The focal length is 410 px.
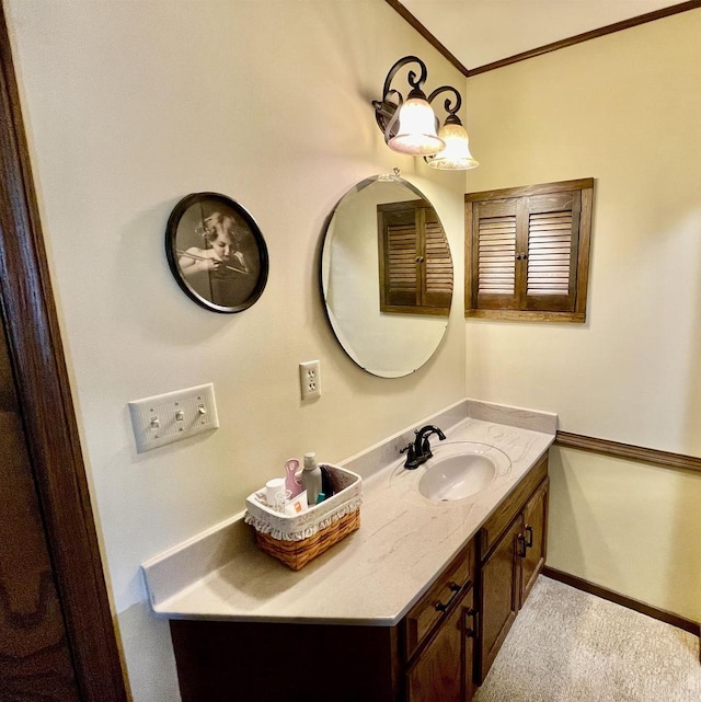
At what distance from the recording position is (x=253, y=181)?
1.10 meters

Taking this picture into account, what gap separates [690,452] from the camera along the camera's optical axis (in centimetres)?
166

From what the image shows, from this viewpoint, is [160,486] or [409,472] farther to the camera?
[409,472]

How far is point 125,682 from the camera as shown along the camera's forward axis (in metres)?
0.96

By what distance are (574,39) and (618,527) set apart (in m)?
2.12

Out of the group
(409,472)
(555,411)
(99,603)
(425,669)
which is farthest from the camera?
(555,411)

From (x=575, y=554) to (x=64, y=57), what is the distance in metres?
2.60

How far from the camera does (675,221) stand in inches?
61.5

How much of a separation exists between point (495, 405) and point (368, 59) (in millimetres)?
1636

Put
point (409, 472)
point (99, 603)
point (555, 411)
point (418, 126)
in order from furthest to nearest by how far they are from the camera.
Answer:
point (555, 411) > point (409, 472) > point (418, 126) > point (99, 603)

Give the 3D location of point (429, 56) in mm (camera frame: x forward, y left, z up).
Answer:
(1696, -331, 1228)

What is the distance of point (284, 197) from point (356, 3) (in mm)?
751

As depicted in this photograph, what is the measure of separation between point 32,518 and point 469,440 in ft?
5.35

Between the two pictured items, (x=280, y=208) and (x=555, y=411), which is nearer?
(x=280, y=208)

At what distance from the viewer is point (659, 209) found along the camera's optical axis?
1588 millimetres

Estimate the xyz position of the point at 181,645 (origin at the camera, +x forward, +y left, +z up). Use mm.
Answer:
(1021, 424, -739)

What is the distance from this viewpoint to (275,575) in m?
1.06

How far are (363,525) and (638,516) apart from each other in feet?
4.54

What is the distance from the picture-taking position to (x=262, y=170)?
1121 millimetres

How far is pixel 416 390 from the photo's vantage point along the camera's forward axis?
5.94 feet

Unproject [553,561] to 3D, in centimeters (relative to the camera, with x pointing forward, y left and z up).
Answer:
(209, -104, -108)

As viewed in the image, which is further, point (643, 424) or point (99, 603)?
point (643, 424)

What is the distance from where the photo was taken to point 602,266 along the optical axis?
5.69 feet
